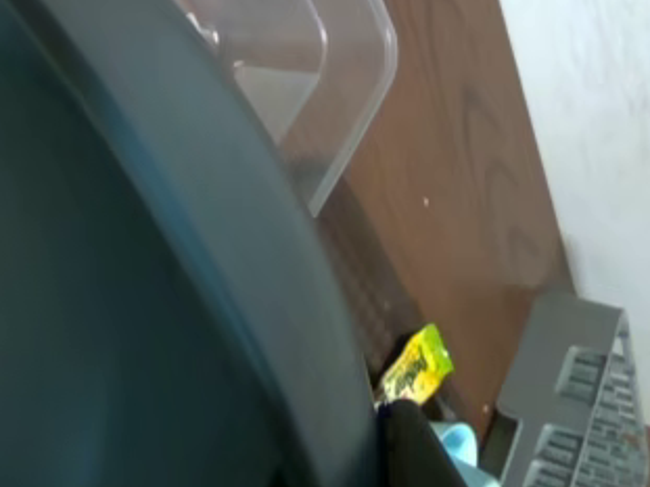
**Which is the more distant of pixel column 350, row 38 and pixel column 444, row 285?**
pixel column 444, row 285

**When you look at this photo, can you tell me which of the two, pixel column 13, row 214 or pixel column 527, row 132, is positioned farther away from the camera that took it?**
pixel column 527, row 132

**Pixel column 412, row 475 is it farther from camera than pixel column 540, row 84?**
No

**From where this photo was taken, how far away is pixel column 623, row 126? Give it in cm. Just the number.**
65.4

